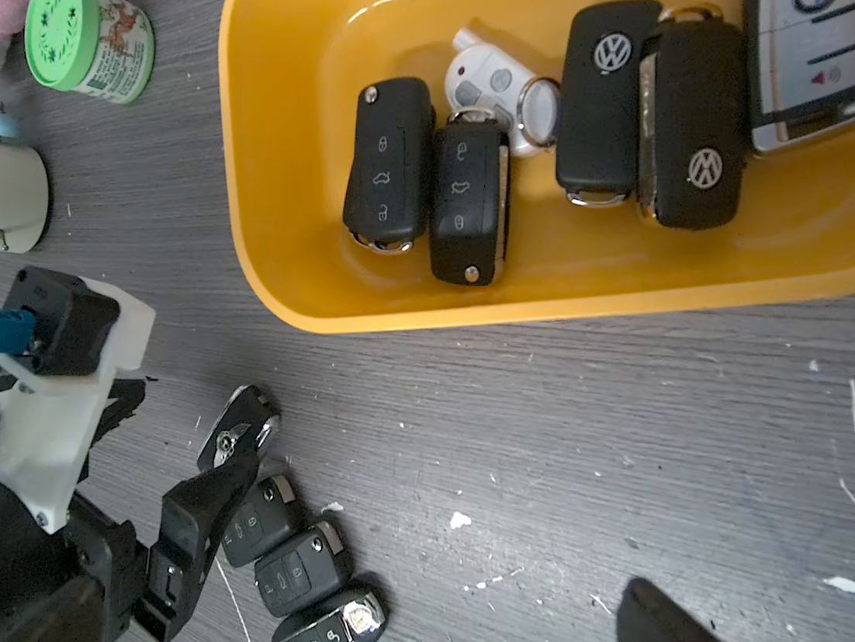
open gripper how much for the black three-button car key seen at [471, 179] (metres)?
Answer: 0.032 metres.
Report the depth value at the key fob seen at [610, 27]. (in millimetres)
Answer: 191 millimetres.
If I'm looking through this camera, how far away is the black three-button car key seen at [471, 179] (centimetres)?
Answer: 21.6 centimetres.
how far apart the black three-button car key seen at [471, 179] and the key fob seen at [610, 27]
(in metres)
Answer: 0.070 metres.
